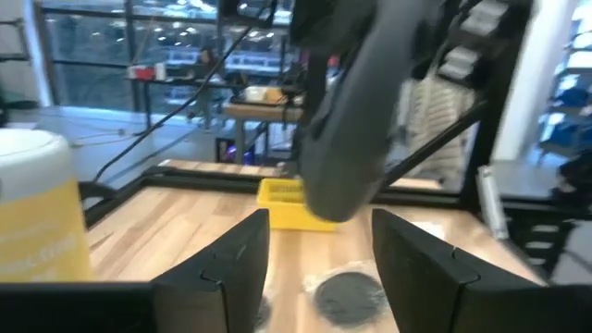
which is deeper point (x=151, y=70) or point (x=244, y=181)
Point (x=151, y=70)
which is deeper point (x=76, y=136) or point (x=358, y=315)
Point (x=76, y=136)
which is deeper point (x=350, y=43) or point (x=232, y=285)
Point (x=350, y=43)
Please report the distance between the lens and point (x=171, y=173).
About 28 inches
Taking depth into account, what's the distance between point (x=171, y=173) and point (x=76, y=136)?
About 153 inches
